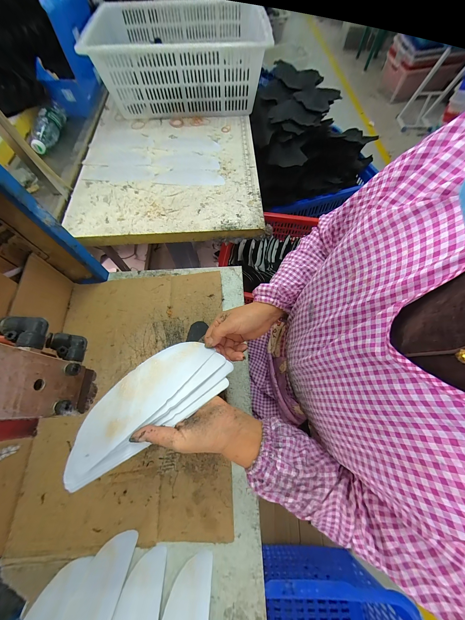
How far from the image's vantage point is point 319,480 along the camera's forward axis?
0.862ft

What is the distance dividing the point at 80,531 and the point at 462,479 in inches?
21.51

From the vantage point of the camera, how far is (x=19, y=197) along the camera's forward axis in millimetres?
346

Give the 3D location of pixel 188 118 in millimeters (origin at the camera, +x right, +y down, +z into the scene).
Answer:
(-156, -673, 741)

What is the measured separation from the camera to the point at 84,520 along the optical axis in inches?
14.64

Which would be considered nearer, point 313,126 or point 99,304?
point 99,304

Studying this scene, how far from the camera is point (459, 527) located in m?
0.146

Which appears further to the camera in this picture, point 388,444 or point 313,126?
point 313,126

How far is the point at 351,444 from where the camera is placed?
0.232 meters

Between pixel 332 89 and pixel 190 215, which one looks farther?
pixel 332 89

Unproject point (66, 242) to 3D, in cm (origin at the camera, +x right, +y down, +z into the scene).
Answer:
(-34.8, -14.1, 44.1)

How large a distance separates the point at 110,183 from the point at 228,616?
0.968m

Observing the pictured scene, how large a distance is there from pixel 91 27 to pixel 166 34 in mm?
404

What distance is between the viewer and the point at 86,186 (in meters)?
0.619

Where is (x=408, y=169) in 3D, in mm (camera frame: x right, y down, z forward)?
(169, -135, 202)

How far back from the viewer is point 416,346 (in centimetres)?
17.0

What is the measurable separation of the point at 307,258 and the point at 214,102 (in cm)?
73.7

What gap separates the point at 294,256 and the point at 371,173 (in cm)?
106.0

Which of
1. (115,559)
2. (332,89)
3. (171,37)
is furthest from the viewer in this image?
(332,89)

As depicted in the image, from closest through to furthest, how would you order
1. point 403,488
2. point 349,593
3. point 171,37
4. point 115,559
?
point 403,488
point 115,559
point 349,593
point 171,37

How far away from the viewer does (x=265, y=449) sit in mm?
270

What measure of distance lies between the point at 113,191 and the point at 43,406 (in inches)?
26.33

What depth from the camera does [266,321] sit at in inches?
14.05
